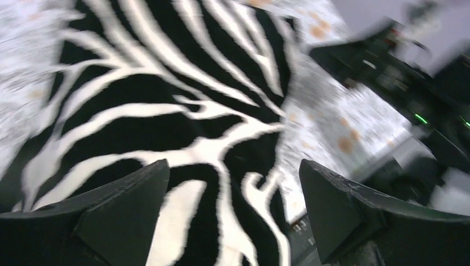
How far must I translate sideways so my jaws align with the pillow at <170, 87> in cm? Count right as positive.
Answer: -8.8
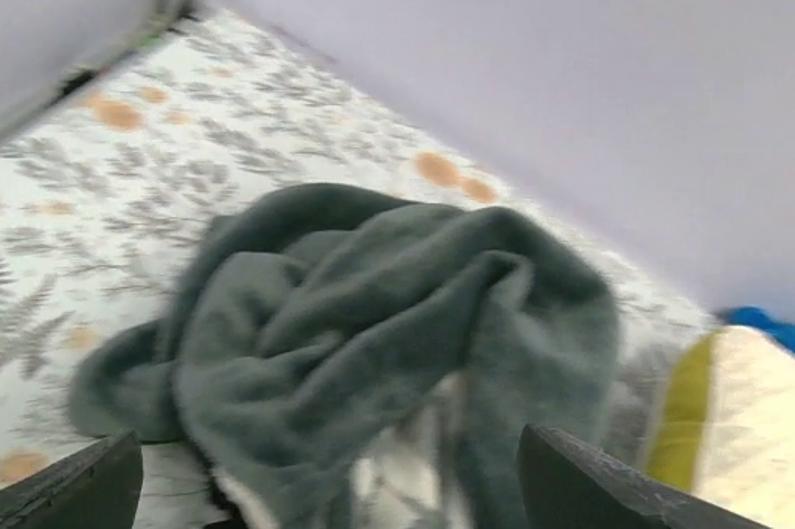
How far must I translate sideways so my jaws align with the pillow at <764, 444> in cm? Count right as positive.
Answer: +24.7
